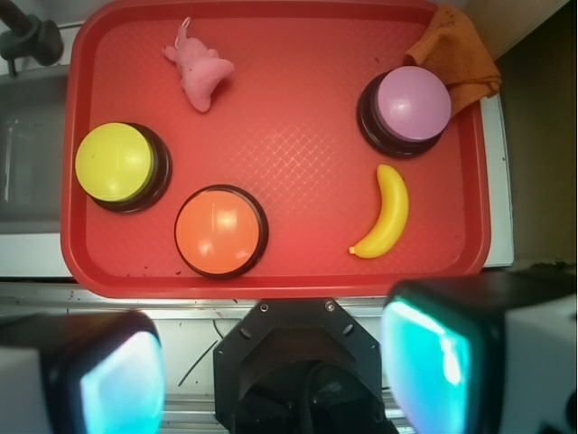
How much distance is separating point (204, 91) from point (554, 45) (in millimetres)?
323

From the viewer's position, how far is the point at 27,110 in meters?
0.299

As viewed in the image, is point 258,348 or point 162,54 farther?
point 162,54

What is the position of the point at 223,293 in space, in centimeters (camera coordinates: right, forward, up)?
(-4.7, 27.6, -6.7)

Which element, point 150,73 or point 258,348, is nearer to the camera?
point 258,348

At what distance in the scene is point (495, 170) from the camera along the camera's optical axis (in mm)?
305

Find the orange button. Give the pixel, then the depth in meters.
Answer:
(218,230), 0.256 meters

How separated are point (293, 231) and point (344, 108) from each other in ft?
0.441

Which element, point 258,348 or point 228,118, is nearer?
point 258,348

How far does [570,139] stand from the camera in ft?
0.756

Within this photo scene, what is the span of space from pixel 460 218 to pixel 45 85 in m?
0.462

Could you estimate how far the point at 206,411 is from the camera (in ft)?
0.925

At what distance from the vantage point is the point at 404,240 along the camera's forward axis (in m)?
0.293

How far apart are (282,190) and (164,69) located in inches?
6.86

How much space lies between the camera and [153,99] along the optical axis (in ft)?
0.972

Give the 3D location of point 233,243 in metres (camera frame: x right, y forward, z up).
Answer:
(-0.035, 0.257, -0.019)

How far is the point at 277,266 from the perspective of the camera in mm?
289

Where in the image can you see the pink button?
(411, 107)

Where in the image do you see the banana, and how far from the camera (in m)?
(387,214), 0.272 m

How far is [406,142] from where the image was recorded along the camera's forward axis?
0.893ft

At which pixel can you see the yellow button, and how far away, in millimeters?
(116, 163), 260 millimeters
